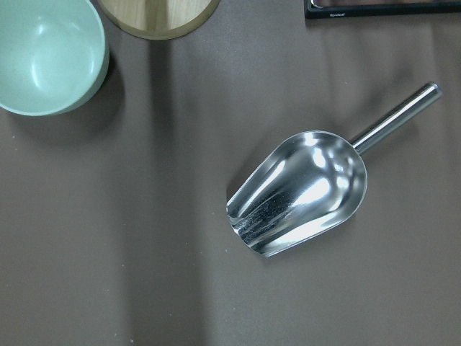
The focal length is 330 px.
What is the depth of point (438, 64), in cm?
36.0
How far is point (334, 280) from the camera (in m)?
0.358
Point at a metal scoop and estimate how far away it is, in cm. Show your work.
Pixel: (307, 187)
Opposite edges: (323, 131), (359, 205)
Span in the image = √((359 − 323)² + (205 − 131)²) = 82 px
Real span ≈ 7.9 cm
Depth = focal length × real span ÷ span in the image = 330 × 7.9 ÷ 82 = 31.8 cm
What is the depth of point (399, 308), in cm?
35.5
